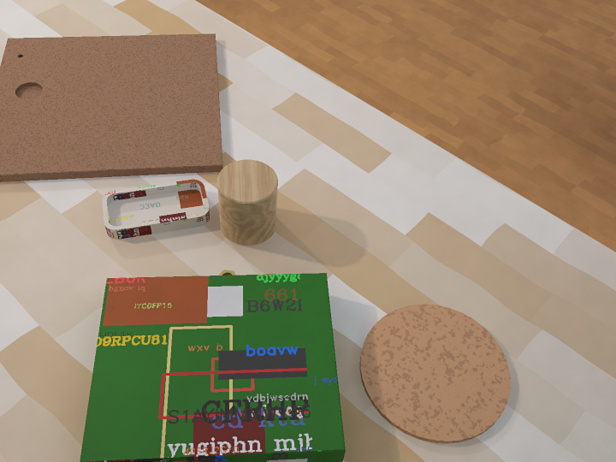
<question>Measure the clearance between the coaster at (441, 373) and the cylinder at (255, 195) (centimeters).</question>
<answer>10.8 cm.</answer>
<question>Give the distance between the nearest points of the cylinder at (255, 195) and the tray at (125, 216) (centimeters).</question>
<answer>0.9 cm.</answer>
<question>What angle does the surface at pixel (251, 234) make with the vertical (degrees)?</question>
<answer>0 degrees.</answer>
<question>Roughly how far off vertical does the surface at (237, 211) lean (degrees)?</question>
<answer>0 degrees.</answer>
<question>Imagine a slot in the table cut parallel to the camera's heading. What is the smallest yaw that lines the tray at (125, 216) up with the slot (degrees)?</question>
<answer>72 degrees.</answer>
